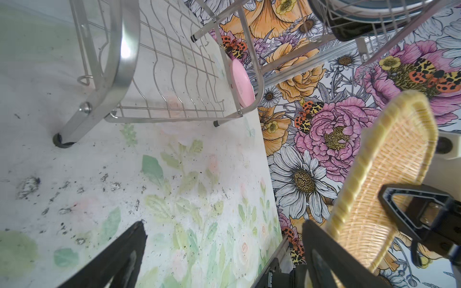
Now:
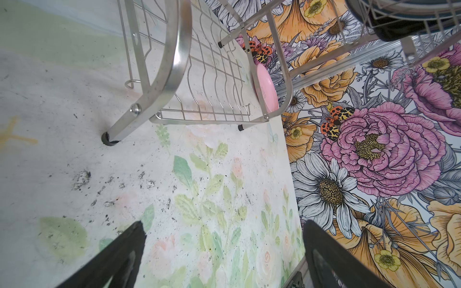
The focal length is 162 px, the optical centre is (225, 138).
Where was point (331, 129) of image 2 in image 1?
[304, 123]
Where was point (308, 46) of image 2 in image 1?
[281, 43]
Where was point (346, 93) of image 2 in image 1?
[317, 89]
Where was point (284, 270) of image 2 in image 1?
[261, 258]
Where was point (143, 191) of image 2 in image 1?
[107, 194]
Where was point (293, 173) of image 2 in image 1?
[270, 165]
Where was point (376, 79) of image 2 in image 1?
[342, 75]
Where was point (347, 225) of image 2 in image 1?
[318, 210]
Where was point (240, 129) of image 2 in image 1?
[216, 125]
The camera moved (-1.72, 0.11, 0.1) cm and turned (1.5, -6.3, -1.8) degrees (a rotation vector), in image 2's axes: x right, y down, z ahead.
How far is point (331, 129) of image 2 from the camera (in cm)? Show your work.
Same point in image 1: (304, 123)
Lens distortion: small
Without the rotation = (304, 123) rotated by (-1.5, 6.3, 1.8) degrees = (328, 129)
Disparity in x = 328 - 331 = -3 px, too small to triangulate
Depth by eye ~ 74.4 cm
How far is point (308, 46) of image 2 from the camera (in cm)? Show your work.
Same point in image 1: (281, 43)
Lens distortion: small, but non-square pixels can throw off triangulation
Depth by eye ~ 66.8 cm
